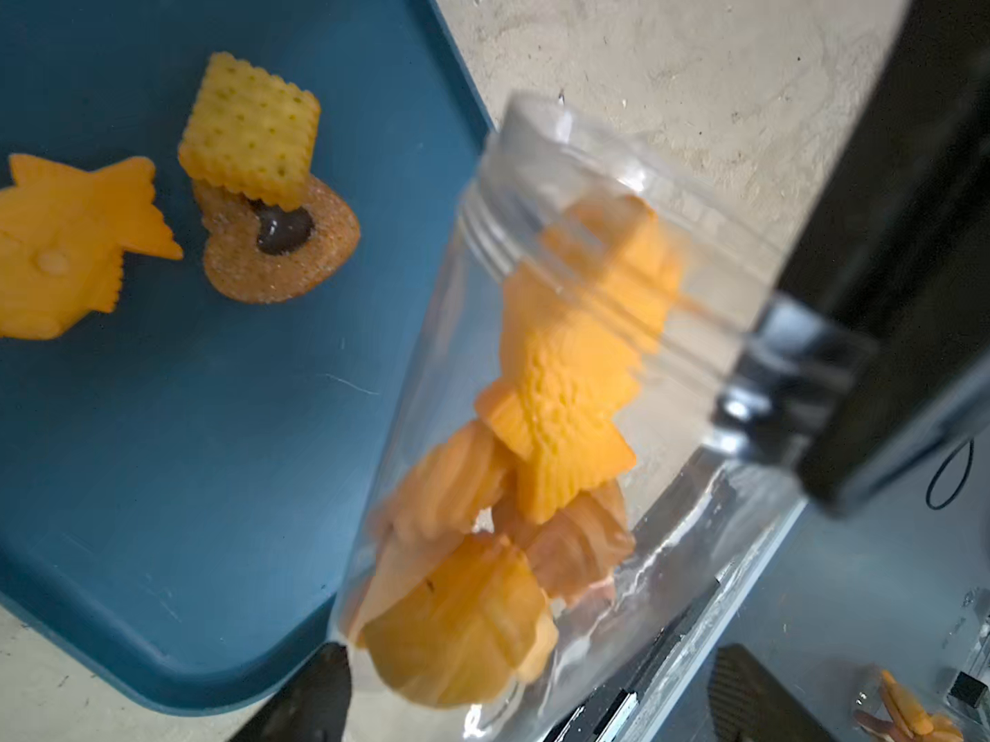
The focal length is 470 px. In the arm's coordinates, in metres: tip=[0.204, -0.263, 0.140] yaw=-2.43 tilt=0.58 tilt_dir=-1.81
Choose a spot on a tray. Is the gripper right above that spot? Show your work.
Tray: at (132, 471)
Going straight down, the gripper lands at: (399, 495)
Error right in the image ≈ -0.090 m
Error up in the image ≈ 0.022 m
Image right, in the arm's axes = (cos(yaw), sin(yaw)) = (cos(-2.43), sin(-2.43)) = (-0.757, -0.653)
Image up, in the arm's axes = (-sin(yaw), cos(yaw)) = (0.653, -0.757)
Move = error right * image right + error up * image up = -0.090 * (-0.757, -0.653) + 0.022 * (0.653, -0.757) = (0.082, 0.042) m
Goal = tip + move = (0.204, -0.263) + (0.082, 0.042) = (0.286, -0.221) m
Length of the move = sqrt(0.082^2 + 0.042^2) = 0.092 m
Lined up (within 0.02 m)? 0.092 >= 0.02, so no
